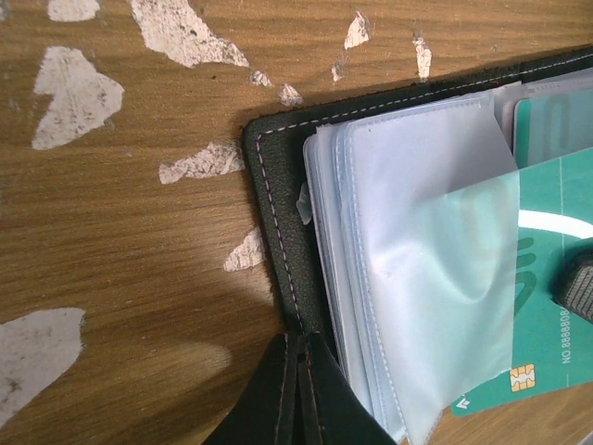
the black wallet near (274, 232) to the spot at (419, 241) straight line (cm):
4
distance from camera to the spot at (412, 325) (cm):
10
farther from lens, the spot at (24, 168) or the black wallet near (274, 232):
black wallet near (274, 232)
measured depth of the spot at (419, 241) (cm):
10
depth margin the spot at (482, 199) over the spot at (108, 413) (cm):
2
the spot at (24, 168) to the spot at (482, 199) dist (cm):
11
